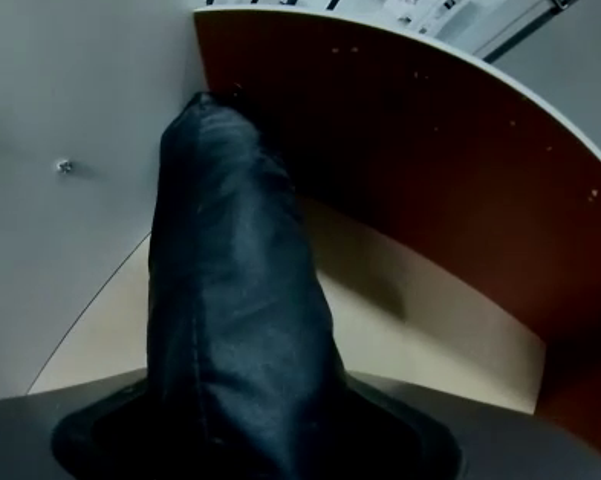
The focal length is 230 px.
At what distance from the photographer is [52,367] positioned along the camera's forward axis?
80 mm

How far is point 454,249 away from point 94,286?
21.3cm

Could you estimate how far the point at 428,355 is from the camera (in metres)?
0.115

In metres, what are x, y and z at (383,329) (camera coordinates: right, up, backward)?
(0.046, -0.048, -0.120)

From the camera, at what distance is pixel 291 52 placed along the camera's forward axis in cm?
8.5

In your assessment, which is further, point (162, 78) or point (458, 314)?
point (458, 314)

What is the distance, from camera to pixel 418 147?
0.094 metres

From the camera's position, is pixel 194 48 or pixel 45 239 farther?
pixel 194 48

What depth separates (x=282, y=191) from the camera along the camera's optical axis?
0.107 meters

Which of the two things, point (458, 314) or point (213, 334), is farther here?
point (458, 314)

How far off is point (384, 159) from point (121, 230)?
0.479 feet

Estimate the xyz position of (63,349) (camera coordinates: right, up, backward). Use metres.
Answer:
(-0.144, -0.067, -0.087)

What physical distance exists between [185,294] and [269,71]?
0.107 metres

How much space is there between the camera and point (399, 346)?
11.7 centimetres

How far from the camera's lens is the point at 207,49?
0.097 meters

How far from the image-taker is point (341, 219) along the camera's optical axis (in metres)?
0.148

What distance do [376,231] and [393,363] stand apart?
0.254ft

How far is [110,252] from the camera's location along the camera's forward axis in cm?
10.7

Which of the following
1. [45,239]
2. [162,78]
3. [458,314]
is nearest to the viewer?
[45,239]

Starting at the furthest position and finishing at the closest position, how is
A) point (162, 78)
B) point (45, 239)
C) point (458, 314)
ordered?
point (458, 314)
point (162, 78)
point (45, 239)

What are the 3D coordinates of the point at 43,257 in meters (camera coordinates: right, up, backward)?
(-0.120, -0.006, -0.068)

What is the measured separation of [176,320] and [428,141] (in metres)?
0.125

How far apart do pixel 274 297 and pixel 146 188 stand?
0.098 metres
